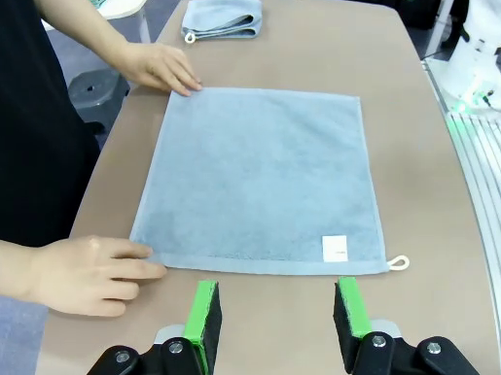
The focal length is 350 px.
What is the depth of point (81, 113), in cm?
129.2
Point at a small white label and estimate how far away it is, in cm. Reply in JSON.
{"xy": [335, 245], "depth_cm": 45.4}
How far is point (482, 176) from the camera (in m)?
0.712
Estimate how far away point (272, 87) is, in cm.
62.2
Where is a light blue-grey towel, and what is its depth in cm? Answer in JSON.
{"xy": [260, 175], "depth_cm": 51.1}
